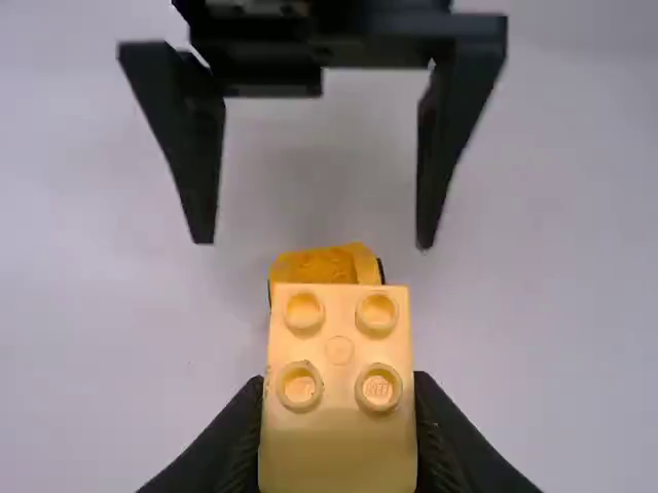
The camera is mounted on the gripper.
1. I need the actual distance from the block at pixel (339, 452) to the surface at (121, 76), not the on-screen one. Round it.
37 centimetres
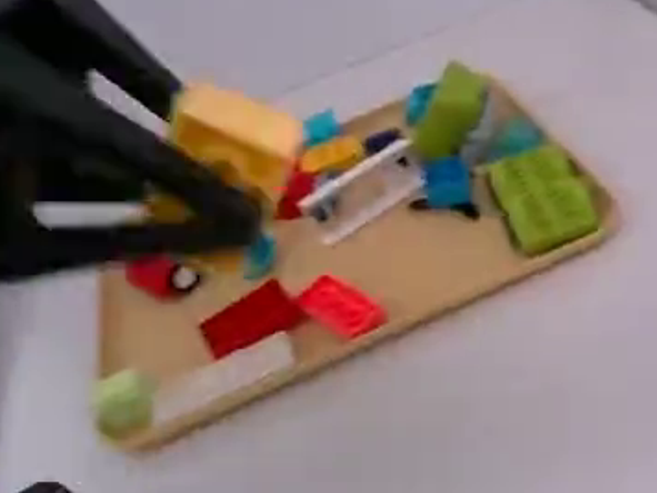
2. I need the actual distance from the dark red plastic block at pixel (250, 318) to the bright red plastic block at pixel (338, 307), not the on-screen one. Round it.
6 centimetres
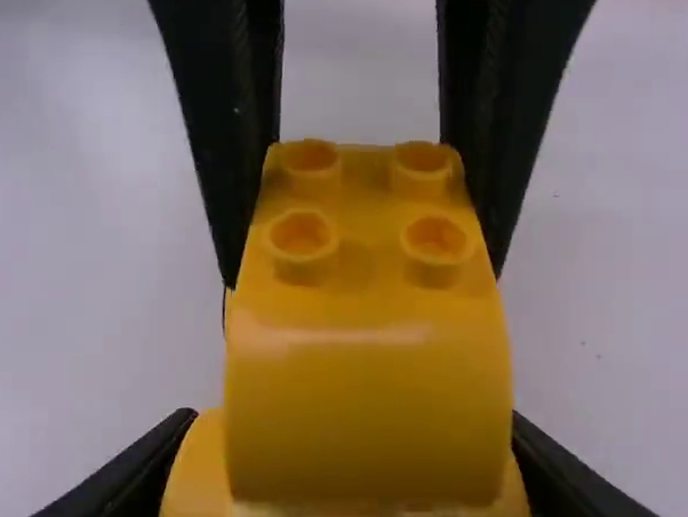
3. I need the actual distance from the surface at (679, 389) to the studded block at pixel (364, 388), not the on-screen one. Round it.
10 centimetres
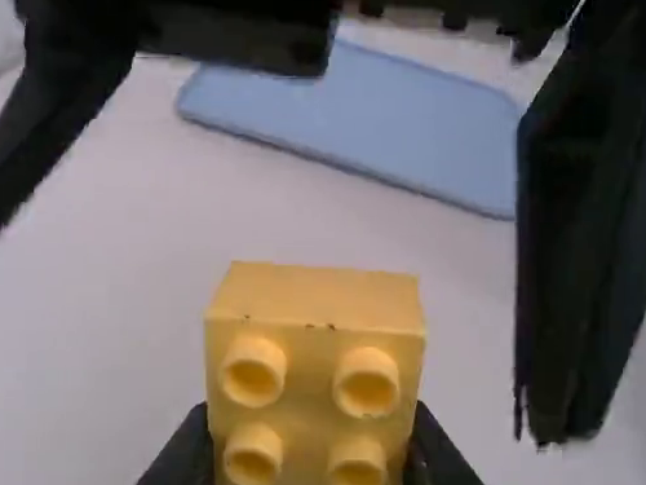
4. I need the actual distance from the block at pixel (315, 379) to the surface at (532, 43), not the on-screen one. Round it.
9 centimetres
